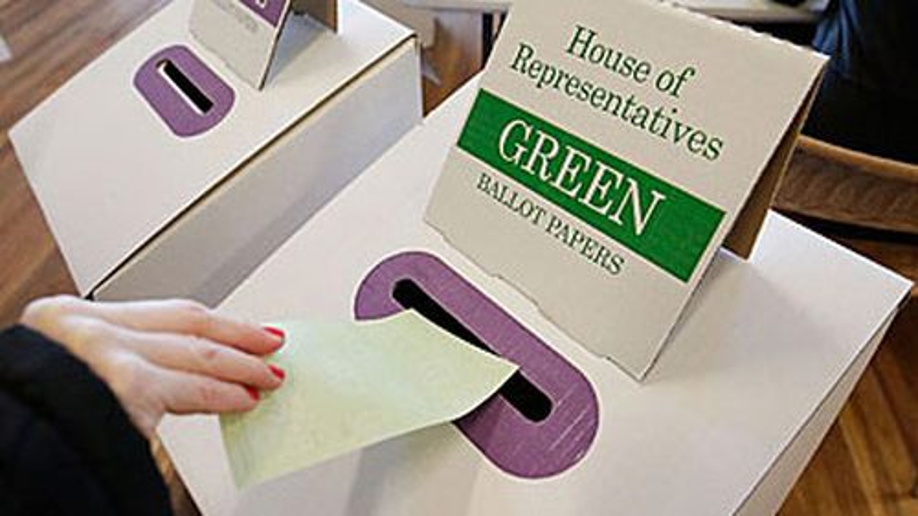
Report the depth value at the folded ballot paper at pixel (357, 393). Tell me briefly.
Approximately 30.0 in.
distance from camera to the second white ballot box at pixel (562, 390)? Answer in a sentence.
Its depth is about 31.3 in.
